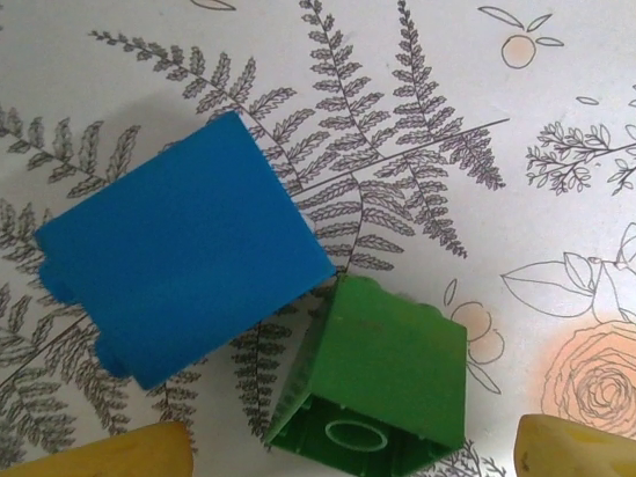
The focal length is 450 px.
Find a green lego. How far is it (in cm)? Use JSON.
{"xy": [370, 408], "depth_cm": 8.0}
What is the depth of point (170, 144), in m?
0.102
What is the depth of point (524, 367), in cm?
11.6
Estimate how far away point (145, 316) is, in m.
0.074
